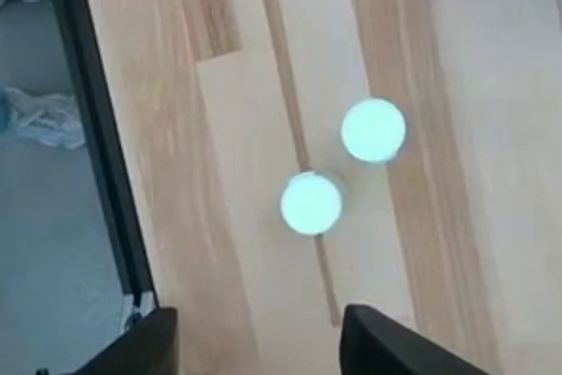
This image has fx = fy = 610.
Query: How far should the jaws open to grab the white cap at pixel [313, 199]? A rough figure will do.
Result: Something like 26 millimeters.
